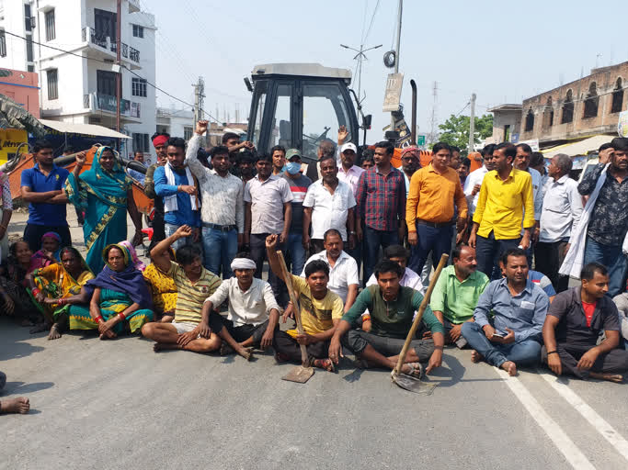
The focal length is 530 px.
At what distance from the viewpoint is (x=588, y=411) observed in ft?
12.5

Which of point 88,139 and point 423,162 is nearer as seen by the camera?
point 423,162

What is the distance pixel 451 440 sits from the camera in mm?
3321

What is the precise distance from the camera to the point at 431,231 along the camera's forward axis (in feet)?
20.1

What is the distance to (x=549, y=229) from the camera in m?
6.41

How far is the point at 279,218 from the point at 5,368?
3097 mm

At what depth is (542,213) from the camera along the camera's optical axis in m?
6.53

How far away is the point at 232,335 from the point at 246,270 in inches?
25.6

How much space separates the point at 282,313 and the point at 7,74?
11.0m

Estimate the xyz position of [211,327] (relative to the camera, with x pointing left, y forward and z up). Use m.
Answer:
(0.94, 4.91, -0.85)

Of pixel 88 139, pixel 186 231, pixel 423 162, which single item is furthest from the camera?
pixel 88 139

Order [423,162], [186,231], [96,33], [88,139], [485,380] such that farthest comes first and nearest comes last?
[96,33]
[88,139]
[423,162]
[186,231]
[485,380]

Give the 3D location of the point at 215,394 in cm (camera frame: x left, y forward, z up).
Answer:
(74, 399, -119)

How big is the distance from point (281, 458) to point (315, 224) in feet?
11.0

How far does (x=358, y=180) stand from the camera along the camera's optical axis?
6681 mm

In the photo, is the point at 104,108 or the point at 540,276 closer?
the point at 540,276

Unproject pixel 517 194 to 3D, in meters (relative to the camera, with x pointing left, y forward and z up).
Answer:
(-2.21, 5.82, 0.44)

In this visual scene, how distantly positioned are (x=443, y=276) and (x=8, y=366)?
162 inches

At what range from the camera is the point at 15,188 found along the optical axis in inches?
606

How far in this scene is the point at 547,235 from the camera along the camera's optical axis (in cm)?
643

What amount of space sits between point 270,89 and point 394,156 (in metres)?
2.63

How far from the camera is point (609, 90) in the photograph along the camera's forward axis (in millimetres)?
24835

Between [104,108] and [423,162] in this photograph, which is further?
[104,108]
